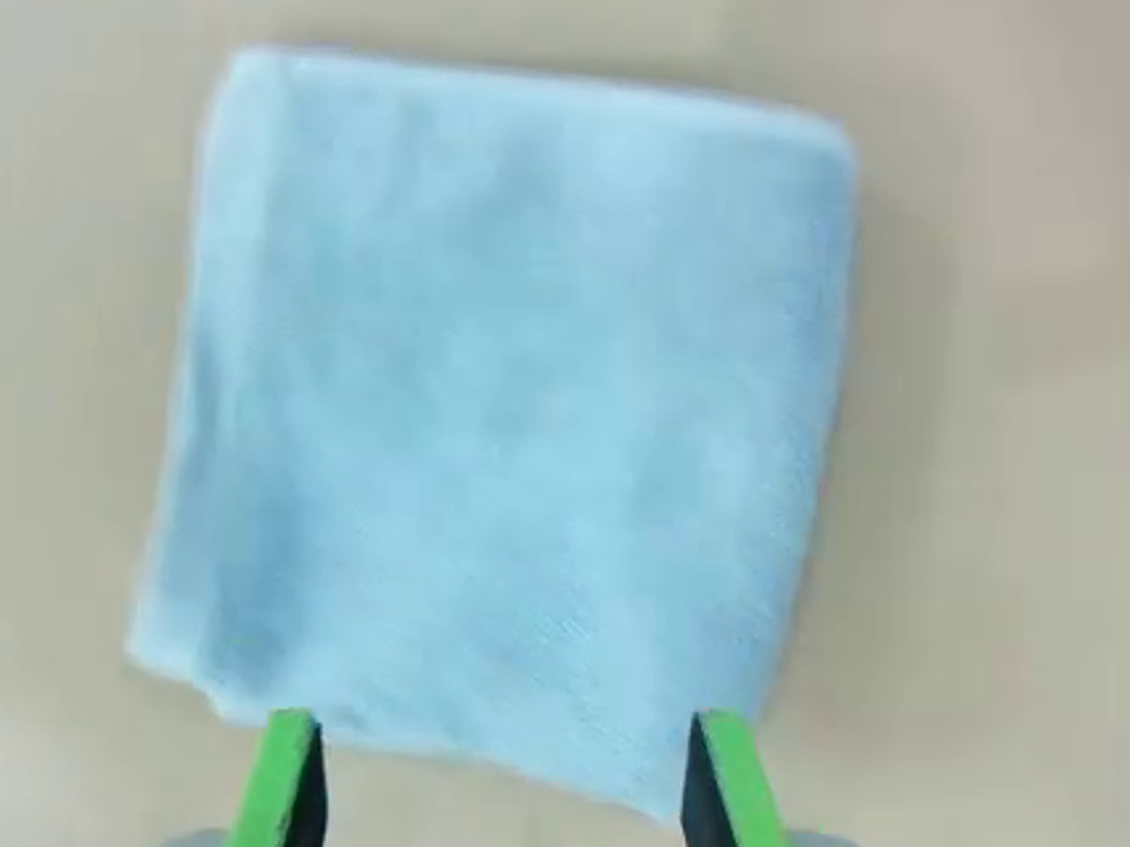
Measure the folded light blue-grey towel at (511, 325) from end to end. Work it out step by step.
Actual size: about 19.4 cm
Opposite edges: (448, 756), (548, 78)
Size in pixels = sqrt((548 - 448)^2 + (756 - 78)^2) = 685 px
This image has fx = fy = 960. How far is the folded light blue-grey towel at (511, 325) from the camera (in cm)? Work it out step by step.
Distance from the camera = focal length * actual size / size in pixels = 960 * 19.4 / 685 = 27.2 cm
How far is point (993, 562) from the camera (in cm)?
23.8
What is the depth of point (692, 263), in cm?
23.6
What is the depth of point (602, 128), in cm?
23.3
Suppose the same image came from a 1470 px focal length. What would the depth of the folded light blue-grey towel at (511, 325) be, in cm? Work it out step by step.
Distance from the camera = focal length * actual size / size in pixels = 1470 * 19.4 / 685 = 41.6 cm
